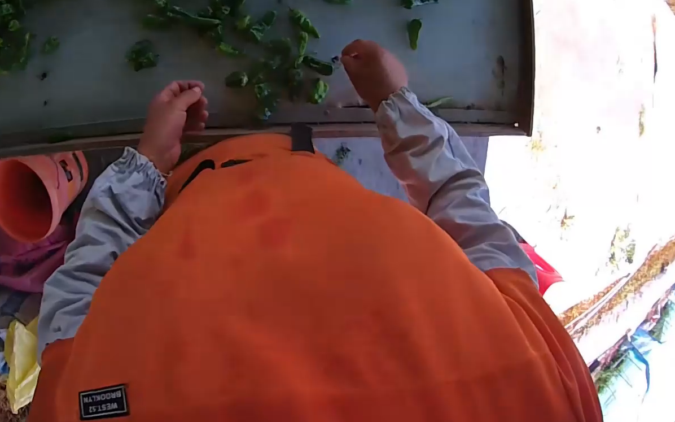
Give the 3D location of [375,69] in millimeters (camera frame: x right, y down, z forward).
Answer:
(56, -190, 443)

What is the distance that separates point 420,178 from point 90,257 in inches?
14.91

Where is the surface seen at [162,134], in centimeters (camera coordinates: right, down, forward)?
(-21.7, -9.5, 38.5)

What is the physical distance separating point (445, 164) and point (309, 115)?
245mm

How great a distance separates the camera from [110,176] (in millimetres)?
350

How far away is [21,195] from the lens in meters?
0.69

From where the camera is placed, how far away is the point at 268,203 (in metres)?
0.26

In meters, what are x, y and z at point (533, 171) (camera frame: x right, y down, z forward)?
(1.331, -0.232, 2.048)

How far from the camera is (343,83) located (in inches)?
22.20

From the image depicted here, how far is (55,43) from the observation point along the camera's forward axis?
0.38 meters

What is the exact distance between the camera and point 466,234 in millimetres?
361

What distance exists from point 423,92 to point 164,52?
0.46 metres

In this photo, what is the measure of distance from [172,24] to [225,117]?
17.8cm

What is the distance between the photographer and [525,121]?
0.70 meters

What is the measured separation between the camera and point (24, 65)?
37.3cm

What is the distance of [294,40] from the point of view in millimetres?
499

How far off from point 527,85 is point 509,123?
4.06 inches
